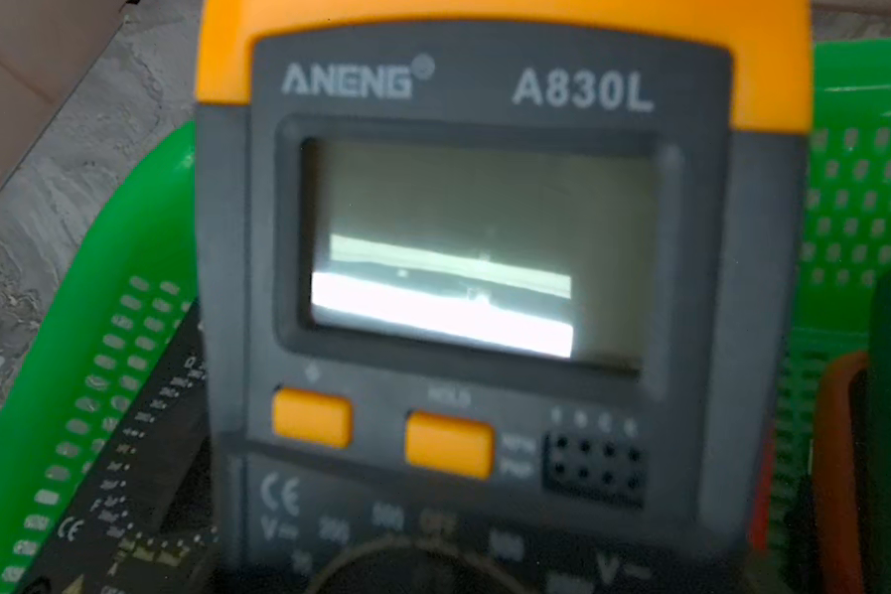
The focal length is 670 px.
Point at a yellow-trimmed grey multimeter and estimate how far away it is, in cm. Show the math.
Position in the image: (503, 119)
Endpoints: (208, 364), (777, 364)
Apparent size = 777 − 208 = 569 px
Real size ≈ 6.2 cm
Depth = focal length × real size / apparent size = 670 × 6.2 / 569 = 7.3 cm
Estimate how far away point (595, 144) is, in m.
0.065
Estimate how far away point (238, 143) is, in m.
0.075
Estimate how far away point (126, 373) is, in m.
0.237
